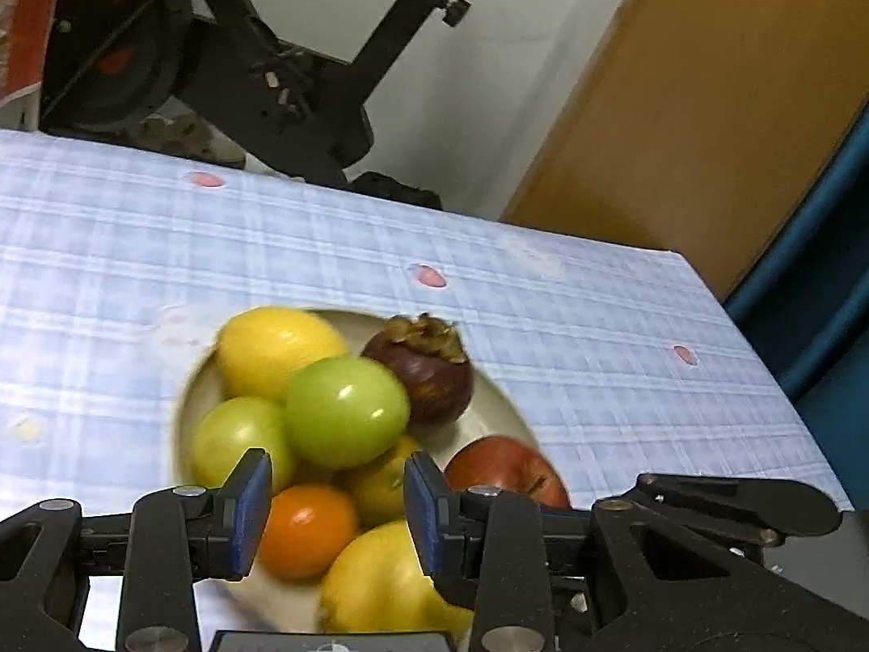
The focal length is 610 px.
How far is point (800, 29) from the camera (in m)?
0.46
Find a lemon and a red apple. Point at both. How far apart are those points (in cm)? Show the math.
Lemon: pixel (262, 345), depth ≈ 25.6 cm
Red apple: pixel (504, 462), depth ≈ 24.7 cm
Difference in the image plane ≈ 11.4 cm
Depth difference = 25.6 − 24.7 = 0.9 cm
Distance = √(difference in the image plane² + depth difference²) = √(11.4² + 0.9²) = 11.4 cm
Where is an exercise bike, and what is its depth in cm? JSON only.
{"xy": [127, 42], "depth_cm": 100.0}
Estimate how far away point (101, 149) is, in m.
0.41
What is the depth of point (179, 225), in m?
0.38
